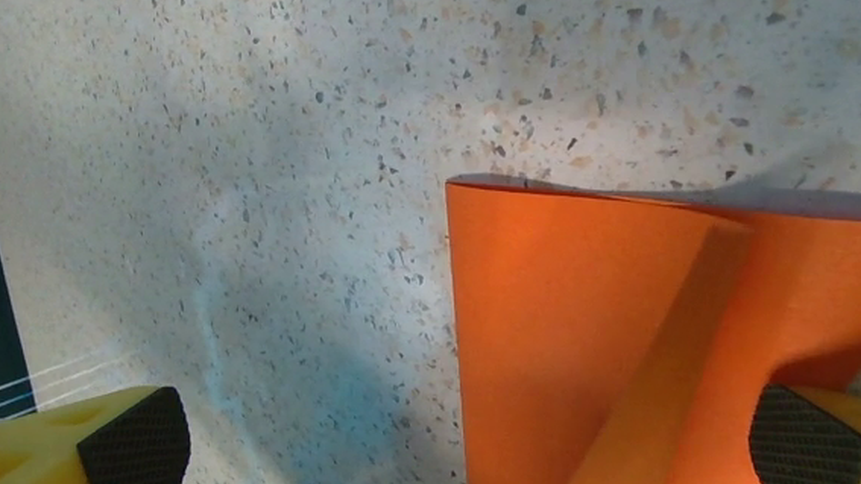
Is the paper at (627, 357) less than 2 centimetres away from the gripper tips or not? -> no
